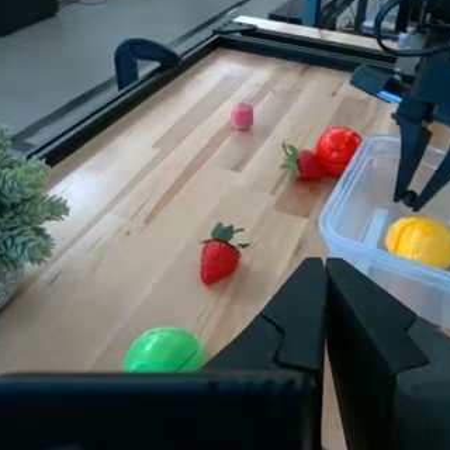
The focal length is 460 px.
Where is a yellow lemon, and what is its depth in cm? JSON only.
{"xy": [422, 239], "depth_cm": 37.3}
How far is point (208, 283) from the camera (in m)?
0.37
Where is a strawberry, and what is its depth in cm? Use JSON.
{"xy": [220, 260], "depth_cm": 36.5}
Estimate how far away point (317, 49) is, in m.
0.76
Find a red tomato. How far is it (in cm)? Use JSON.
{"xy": [341, 141], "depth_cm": 48.4}
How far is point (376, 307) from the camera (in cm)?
7.8
